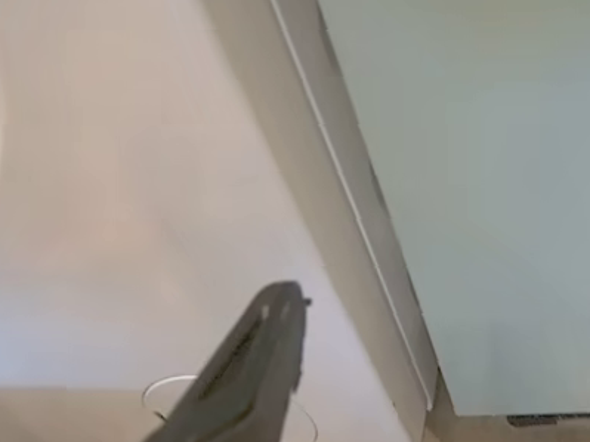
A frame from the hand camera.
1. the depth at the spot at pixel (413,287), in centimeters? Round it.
It's about 36 cm away.
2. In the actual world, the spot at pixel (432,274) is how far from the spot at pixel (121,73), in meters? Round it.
The distance is about 0.16 m.
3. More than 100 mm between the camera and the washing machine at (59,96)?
Yes.
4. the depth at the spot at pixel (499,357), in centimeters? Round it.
38 cm from the camera.
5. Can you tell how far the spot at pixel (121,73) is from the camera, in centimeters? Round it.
About 29 cm from the camera.
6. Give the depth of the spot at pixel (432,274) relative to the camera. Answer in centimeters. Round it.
34 cm from the camera.
